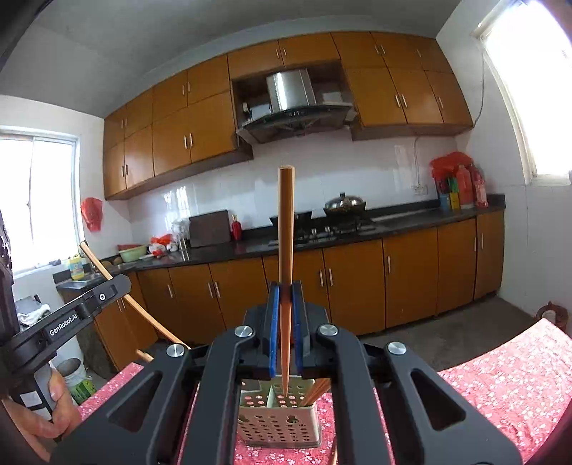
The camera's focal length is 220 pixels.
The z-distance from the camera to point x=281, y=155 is six feet.
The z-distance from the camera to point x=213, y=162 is six feet.
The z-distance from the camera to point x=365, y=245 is four feet.
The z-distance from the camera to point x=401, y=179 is six feet.
